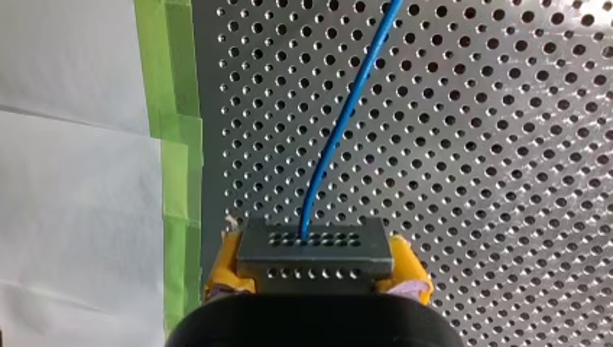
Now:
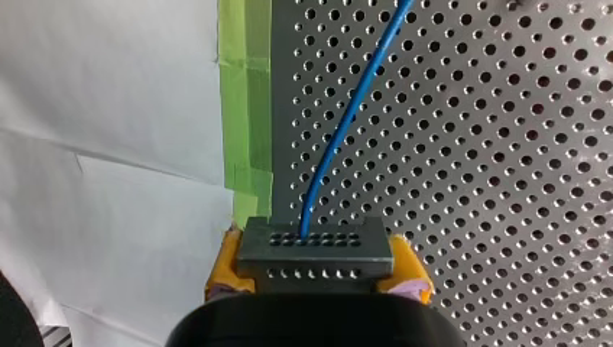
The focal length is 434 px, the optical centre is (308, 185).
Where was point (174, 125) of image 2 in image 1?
[87, 69]
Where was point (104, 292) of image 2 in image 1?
[28, 259]
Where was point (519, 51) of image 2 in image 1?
out of view
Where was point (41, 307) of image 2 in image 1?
out of view
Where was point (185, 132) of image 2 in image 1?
[101, 77]
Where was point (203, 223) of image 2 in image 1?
[130, 177]
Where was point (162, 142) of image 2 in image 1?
[76, 89]
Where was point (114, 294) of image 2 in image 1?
[39, 260]
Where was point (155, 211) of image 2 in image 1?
[75, 167]
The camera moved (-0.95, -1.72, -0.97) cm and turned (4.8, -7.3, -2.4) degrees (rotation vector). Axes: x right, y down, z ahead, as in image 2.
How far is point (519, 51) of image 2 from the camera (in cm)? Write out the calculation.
Match in image 1: out of view, so can't triangulate
Depth ≈ 32.1 cm
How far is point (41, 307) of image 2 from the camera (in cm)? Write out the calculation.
Match in image 1: out of view, so can't triangulate
Depth ≈ 62.2 cm
